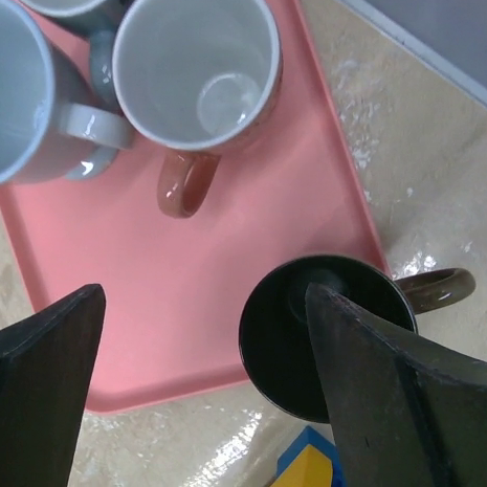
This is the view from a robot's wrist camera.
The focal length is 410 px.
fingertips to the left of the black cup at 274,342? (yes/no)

Yes

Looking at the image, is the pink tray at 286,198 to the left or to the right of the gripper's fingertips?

right

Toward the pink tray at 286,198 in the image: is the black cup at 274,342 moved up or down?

up

